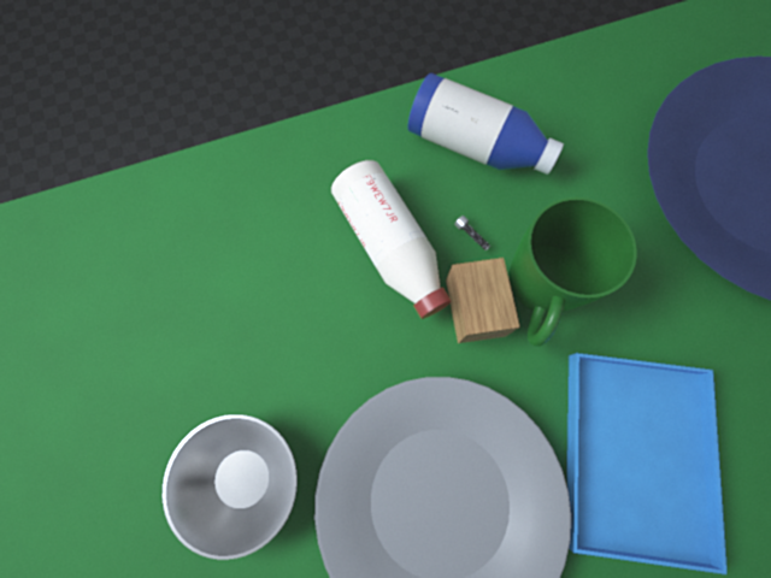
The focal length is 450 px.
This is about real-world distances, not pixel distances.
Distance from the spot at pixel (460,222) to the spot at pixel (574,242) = 4 in
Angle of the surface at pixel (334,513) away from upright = 68 deg
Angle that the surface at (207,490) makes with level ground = 42 deg
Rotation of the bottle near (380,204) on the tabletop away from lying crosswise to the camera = 60 deg
